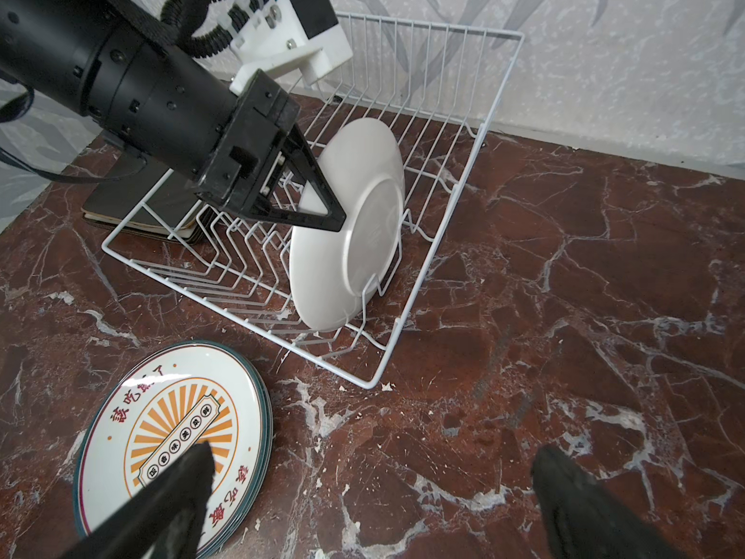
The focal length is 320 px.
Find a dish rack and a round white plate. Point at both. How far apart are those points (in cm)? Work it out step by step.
Dish rack: pixel (423, 77), depth ≈ 52.4 cm
Round white plate: pixel (337, 261), depth ≈ 27.3 cm
Difference in the image plane ≈ 31.2 cm
Depth difference = 52.4 - 27.3 = 25.1 cm
Straight-line distance = sqrt(difference in the image plane^2 + depth difference^2) = sqrt(31.2^2 + 25.1^2) = 40.0 cm
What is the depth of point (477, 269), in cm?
40.5
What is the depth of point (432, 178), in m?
0.477
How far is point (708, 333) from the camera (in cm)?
33.9
